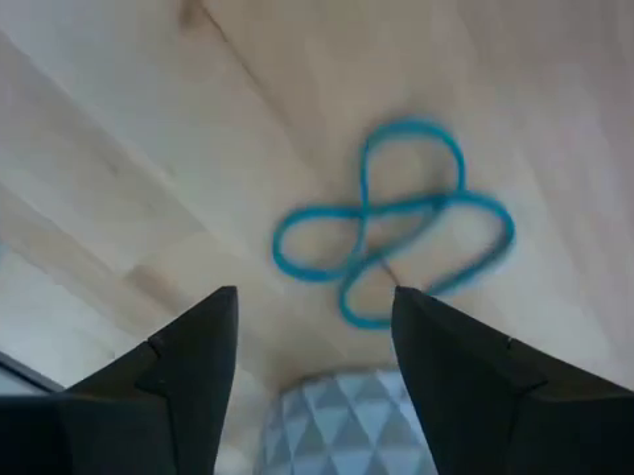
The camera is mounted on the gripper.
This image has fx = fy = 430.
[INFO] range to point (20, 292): 0.165 metres
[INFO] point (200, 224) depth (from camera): 0.137 metres
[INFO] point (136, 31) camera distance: 0.098 metres
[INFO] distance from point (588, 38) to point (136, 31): 0.102 metres
